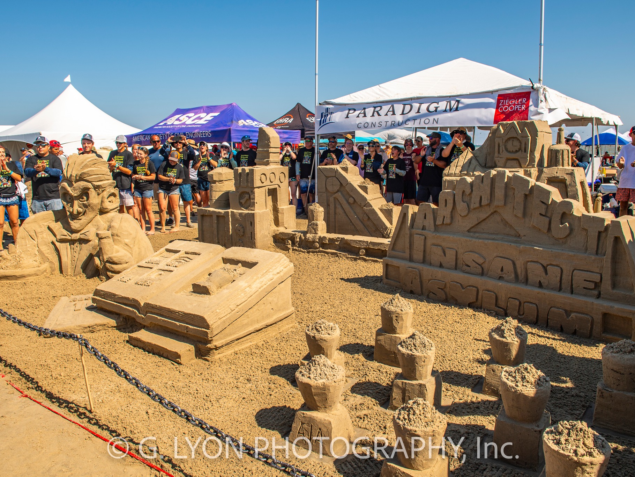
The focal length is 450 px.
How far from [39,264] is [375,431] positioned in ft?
16.1

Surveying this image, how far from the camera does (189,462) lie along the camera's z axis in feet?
8.31

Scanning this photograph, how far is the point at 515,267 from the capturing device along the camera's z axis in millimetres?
4522

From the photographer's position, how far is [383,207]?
24.1ft

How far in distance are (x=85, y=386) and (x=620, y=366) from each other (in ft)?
11.9

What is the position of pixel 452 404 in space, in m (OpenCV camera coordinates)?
(0.94, 1.16, 3.14)

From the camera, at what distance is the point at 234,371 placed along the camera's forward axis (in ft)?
11.7

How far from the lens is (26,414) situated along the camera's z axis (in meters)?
2.96

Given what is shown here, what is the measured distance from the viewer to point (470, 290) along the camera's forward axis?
4799 millimetres

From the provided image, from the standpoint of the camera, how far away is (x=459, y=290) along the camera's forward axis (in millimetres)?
4884

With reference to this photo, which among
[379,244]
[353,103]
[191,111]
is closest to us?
[379,244]

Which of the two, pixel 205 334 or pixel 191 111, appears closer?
pixel 205 334

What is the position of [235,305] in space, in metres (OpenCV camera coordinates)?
(-0.69, 0.57, 3.78)

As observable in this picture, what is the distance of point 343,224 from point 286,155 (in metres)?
3.09

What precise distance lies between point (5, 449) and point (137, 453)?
0.80 m

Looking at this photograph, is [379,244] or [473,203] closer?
[473,203]

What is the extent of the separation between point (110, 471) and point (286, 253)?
493cm

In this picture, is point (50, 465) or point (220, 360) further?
point (220, 360)

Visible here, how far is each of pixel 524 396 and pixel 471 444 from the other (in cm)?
51

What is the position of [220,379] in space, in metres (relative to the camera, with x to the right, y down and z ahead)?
(-0.75, 1.08, 3.44)

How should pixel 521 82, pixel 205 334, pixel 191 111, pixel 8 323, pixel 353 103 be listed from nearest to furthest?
pixel 205 334 < pixel 8 323 < pixel 521 82 < pixel 353 103 < pixel 191 111

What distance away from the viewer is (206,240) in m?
7.72

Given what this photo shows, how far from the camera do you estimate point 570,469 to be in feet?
6.28
